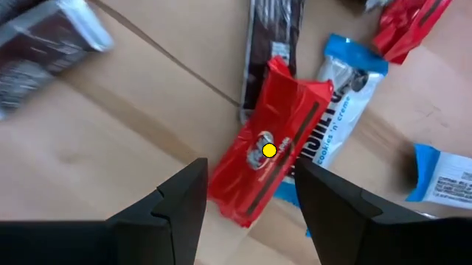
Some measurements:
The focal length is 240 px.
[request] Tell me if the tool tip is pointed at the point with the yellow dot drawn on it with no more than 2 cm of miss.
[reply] yep
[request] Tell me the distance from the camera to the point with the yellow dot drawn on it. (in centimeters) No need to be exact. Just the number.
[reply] 11
